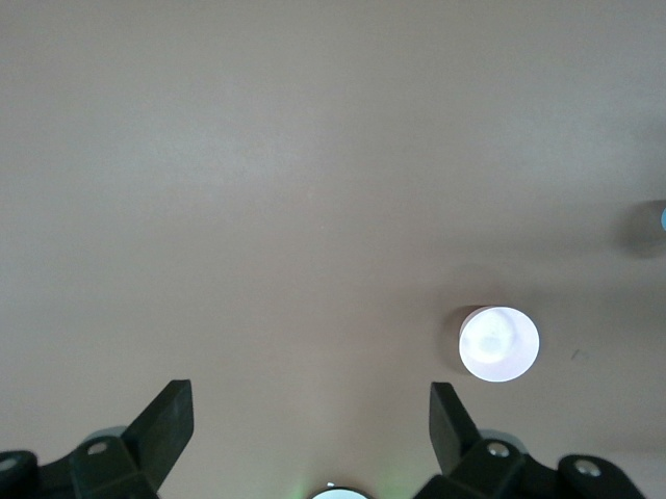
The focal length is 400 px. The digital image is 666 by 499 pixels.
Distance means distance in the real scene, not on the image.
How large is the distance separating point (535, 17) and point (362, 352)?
55.9 centimetres

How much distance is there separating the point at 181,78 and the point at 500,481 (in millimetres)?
659

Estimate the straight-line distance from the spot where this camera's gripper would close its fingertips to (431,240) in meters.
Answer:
0.49

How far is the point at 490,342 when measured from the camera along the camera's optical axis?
2.068 ft

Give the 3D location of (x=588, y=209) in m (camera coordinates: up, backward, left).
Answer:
(0.067, -0.605, -0.381)

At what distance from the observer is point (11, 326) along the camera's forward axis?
2.221 feet

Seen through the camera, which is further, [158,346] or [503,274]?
[158,346]

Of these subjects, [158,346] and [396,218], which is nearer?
[396,218]

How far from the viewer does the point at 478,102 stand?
58.9 centimetres

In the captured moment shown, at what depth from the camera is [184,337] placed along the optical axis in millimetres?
665

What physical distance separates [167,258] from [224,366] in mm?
201

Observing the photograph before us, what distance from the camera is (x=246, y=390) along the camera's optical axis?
2.212ft

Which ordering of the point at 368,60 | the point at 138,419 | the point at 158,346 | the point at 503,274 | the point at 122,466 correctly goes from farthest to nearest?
the point at 158,346 > the point at 503,274 > the point at 368,60 > the point at 138,419 > the point at 122,466

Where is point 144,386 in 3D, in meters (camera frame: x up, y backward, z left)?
(-0.226, -0.682, 0.327)

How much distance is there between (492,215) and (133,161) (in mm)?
561

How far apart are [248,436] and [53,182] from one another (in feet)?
1.72

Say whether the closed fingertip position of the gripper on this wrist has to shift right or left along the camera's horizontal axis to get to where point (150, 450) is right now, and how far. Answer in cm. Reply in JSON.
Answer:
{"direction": "left", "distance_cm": 4.4}

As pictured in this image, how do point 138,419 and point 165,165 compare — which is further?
point 165,165

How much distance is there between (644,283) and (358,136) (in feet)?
1.62

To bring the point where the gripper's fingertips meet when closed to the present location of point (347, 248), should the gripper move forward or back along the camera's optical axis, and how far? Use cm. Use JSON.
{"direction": "forward", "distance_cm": 46.7}

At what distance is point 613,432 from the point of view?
655 mm

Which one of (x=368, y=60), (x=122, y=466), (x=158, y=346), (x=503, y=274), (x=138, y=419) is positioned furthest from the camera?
(x=158, y=346)

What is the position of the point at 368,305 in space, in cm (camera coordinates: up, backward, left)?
(-8.1, -64.3, -5.2)

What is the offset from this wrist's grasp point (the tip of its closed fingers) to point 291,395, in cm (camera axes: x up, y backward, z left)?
(-17.4, -50.8, 6.4)

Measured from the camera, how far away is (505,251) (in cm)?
62.0

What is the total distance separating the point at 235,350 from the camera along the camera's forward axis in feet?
2.18

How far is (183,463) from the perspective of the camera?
2.300 ft
